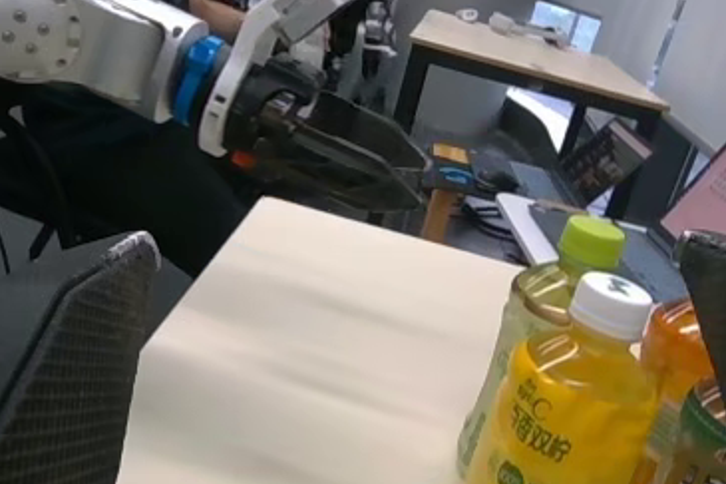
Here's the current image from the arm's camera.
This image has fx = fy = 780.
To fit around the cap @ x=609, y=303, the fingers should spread 3 cm.
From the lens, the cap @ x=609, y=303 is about 31 cm away.
